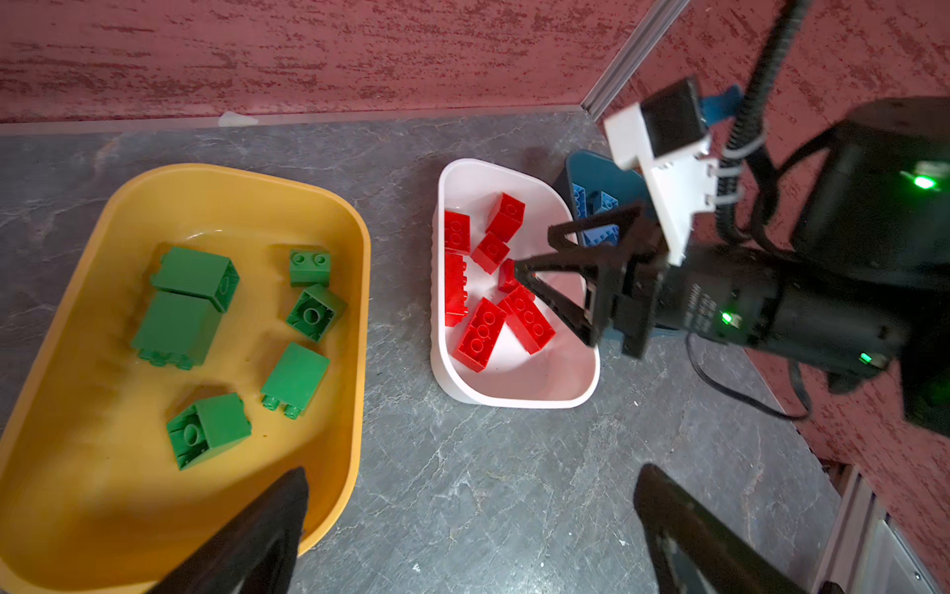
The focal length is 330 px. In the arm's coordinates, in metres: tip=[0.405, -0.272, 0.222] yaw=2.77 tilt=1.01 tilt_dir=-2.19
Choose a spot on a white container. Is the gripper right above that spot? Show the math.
White container: at (549, 380)
Spot straight below the gripper: (369, 490)
Gap right in the image ~ 0.172 m
Gap up in the image ~ 0.095 m
Image right, in the arm's axes = (cos(yaw), sin(yaw)) = (cos(2.77), sin(2.77)) = (-0.932, 0.363)
Image up, in the arm's axes = (-sin(yaw), cos(yaw)) = (-0.363, -0.932)
Move = gap right * image right + gap up * image up = 0.172 * (-0.932, 0.363) + 0.095 * (-0.363, -0.932) = (-0.195, -0.026) m
New position = tip + move = (0.405, -0.272) + (-0.195, -0.026) = (0.210, -0.298) m
Length of the move = sqrt((-0.195)**2 + (-0.026)**2) = 0.197 m
Lined up (within 0.02 m)? 0.197 >= 0.02, so no
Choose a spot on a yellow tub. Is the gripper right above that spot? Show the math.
Yellow tub: at (107, 516)
Spot straight below the gripper: (369, 490)
Gap right in the image ~ -0.154 m
Gap up in the image ~ -0.013 m
Image right, in the arm's axes = (cos(yaw), sin(yaw)) = (cos(2.77), sin(2.77)) = (-0.932, 0.363)
Image up, in the arm's axes = (-sin(yaw), cos(yaw)) = (-0.363, -0.932)
Move = gap right * image right + gap up * image up = -0.154 * (-0.932, 0.363) + (-0.013) * (-0.363, -0.932) = (0.148, -0.044) m
New position = tip + move = (0.405, -0.272) + (0.148, -0.044) = (0.553, -0.316) m
Length of the move = sqrt(0.148**2 + (-0.044)**2) = 0.154 m
Lined up (within 0.02 m)? 0.154 >= 0.02, so no
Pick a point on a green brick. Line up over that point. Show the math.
Green brick: at (213, 425)
Spot straight below the gripper: (369, 490)
Gap right in the image ~ -0.108 m
Gap up in the image ~ 0.034 m
Image right, in the arm's axes = (cos(yaw), sin(yaw)) = (cos(2.77), sin(2.77)) = (-0.932, 0.363)
Image up, in the arm's axes = (-sin(yaw), cos(yaw)) = (-0.363, -0.932)
Move = gap right * image right + gap up * image up = -0.108 * (-0.932, 0.363) + 0.034 * (-0.363, -0.932) = (0.088, -0.071) m
New position = tip + move = (0.405, -0.272) + (0.088, -0.071) = (0.493, -0.343) m
Length of the move = sqrt(0.088**2 + (-0.071)**2) = 0.113 m
Lined up before moving (within 0.02 m)? 0.113 >= 0.02, so no
